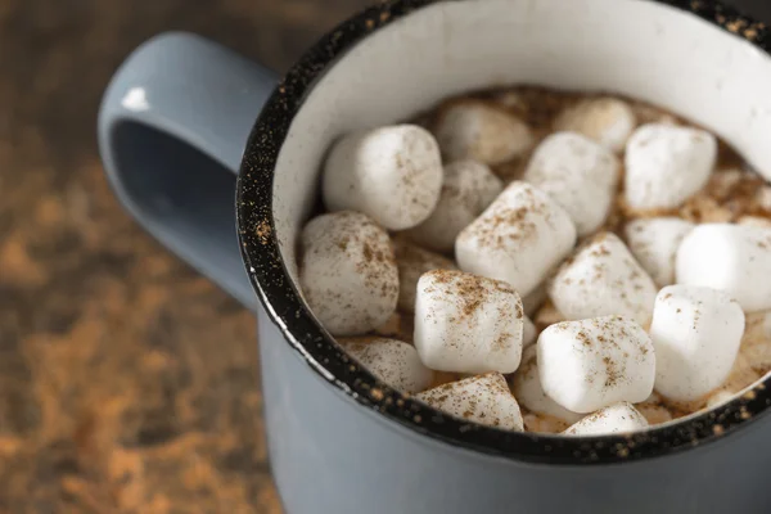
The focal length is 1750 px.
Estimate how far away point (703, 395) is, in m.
0.221
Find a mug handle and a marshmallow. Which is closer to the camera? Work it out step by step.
Mug handle: at (184, 148), depth ≈ 27.1 cm
Marshmallow: at (348, 273), depth ≈ 22.4 cm
Depths: 22.4 < 27.1
Closer to the camera: marshmallow
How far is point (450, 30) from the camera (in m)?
0.246
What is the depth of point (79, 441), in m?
0.288
